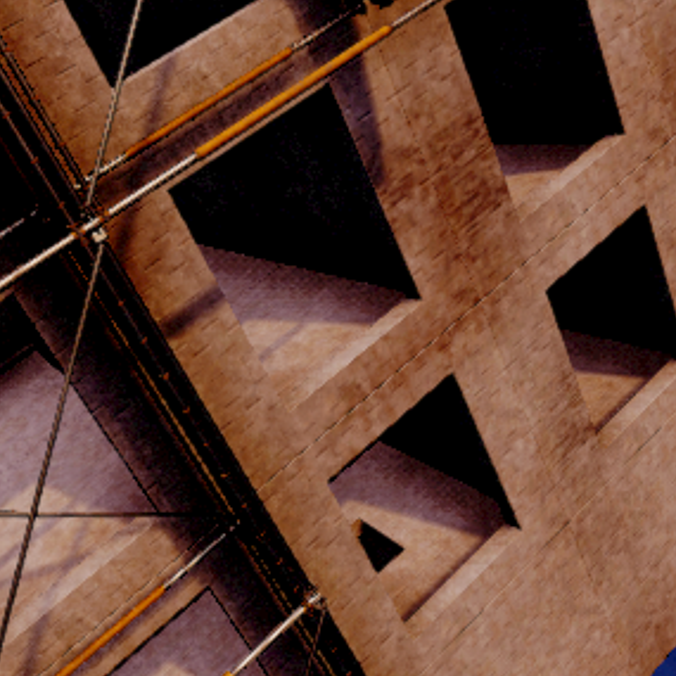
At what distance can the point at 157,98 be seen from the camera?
698 cm

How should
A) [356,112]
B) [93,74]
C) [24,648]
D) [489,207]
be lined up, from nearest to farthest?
[93,74]
[24,648]
[356,112]
[489,207]

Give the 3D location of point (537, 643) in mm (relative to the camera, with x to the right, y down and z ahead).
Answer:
(2779, 4445, 12250)

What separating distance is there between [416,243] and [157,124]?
140 inches

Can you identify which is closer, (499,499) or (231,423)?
(231,423)

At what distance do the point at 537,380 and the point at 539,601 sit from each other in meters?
3.40

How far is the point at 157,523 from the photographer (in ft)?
26.1

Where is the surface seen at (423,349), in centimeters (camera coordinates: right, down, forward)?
(97, 12, 971)

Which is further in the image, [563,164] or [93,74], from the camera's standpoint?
[563,164]

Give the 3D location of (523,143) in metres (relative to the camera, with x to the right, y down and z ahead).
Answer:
(2.96, -3.27, 13.19)

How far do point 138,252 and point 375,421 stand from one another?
12.3ft

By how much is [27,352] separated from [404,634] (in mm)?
8706

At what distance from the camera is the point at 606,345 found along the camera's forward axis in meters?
14.8

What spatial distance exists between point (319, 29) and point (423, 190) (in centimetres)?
239

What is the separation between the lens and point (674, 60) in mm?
11366

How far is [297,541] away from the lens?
9.16 m

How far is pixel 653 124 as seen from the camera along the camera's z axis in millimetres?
11383

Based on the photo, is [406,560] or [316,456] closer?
[316,456]

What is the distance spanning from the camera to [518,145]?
1325cm

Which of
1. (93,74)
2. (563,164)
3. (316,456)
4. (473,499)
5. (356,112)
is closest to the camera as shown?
(93,74)

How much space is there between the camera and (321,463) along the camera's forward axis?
9120 millimetres

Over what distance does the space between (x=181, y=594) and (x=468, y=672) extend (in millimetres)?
5001

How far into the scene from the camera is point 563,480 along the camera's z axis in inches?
466
